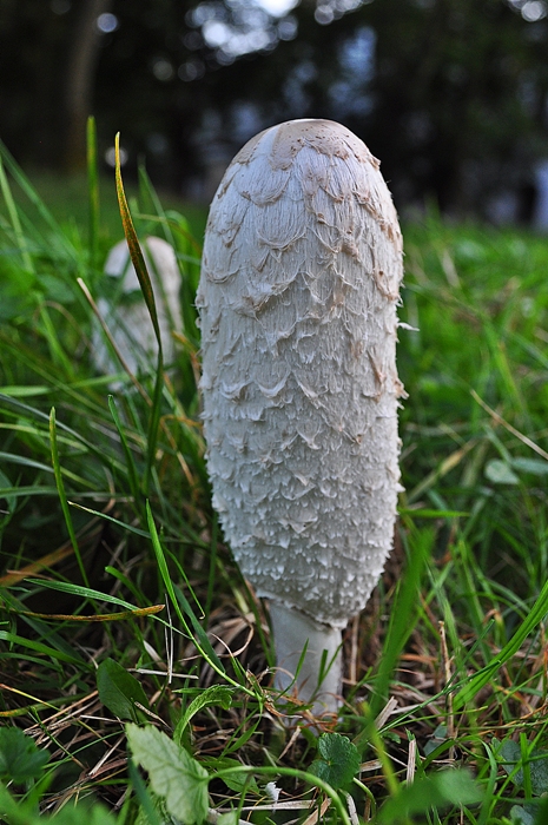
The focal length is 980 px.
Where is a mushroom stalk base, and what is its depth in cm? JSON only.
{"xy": [314, 661], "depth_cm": 29.5}
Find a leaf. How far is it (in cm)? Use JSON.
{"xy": [431, 794], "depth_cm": 18.4}
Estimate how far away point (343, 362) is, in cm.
24.6
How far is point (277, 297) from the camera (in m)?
0.239
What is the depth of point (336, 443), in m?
0.252
